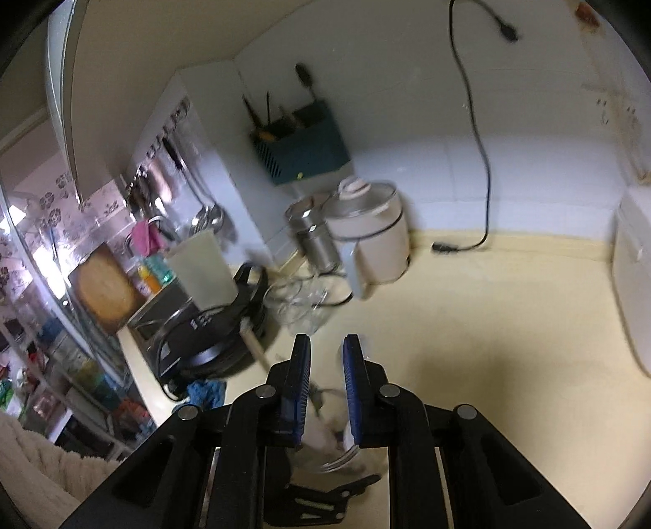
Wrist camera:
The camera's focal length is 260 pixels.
The teal wall holder at <303, 148> is it farther from camera than the black hob at <203, 340>? Reply YES or NO. -> YES
Along the viewing direction, how far away is pixel <424, 415>? Use metres. -> It's roughly 0.062 metres from the lens.
From the camera, how far is pixel <391, 309>? Use metres. -> I'd estimate 0.487 metres.
how far away is pixel <295, 285> from the camera in this shot
Use metres. -> Roughly 0.531 metres from the viewpoint.
Estimate the camera's range to pixel <275, 409>. Use metres. -> I'd estimate 0.072 metres.
How much distance lies between the black hob at <203, 340> and the teal wall holder at <303, 148>, point to point? Use metres. -> Somewhere around 0.467 metres.
